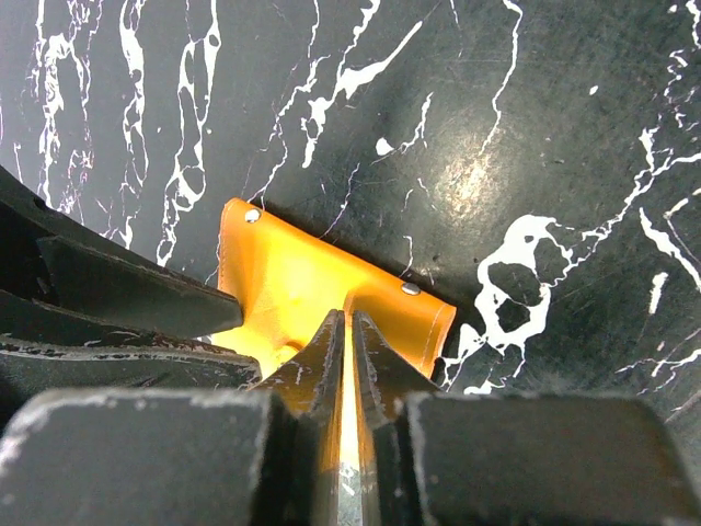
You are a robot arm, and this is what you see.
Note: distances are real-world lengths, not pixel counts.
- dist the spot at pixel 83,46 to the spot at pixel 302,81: 6.6 inches
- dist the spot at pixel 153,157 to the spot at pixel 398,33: 5.7 inches
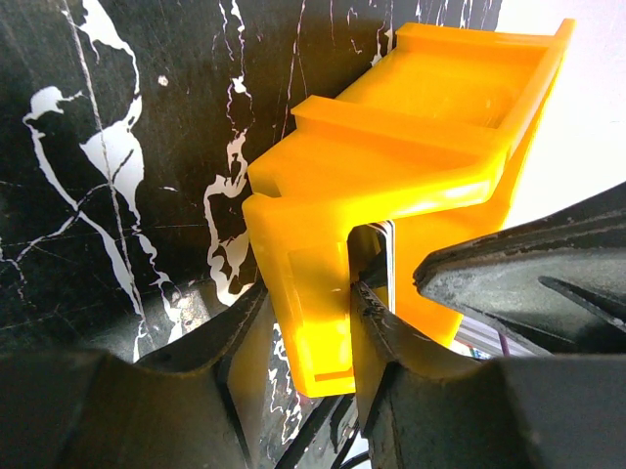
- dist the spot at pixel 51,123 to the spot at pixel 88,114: 0.3 inches
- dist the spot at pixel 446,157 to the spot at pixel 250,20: 2.8 inches
